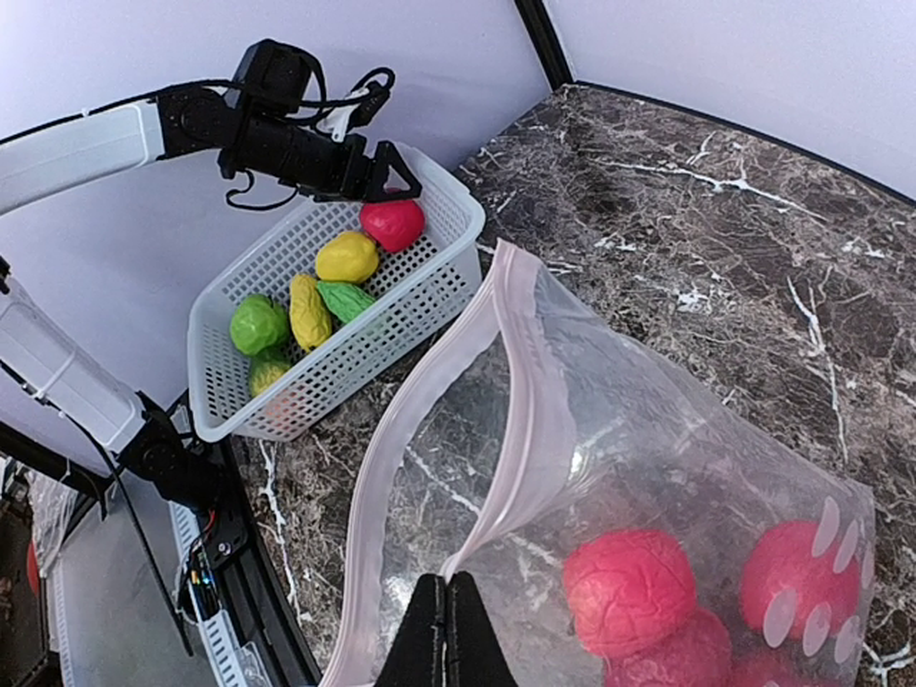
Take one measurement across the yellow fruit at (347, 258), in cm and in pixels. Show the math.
True span ≈ 5.8 cm
Edge pixels: (347, 232), (347, 281)
Span in pixels = 281 − 232 = 49 px
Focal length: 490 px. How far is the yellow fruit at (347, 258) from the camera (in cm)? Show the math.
Depth = focal length × true span / span in pixels = 490 × 5.8 / 49 = 58.0 cm
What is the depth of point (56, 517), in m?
0.66
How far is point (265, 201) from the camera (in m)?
0.60
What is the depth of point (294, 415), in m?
0.47
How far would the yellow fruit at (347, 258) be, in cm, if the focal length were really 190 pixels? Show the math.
Depth = focal length × true span / span in pixels = 190 × 5.8 / 49 = 22.5 cm
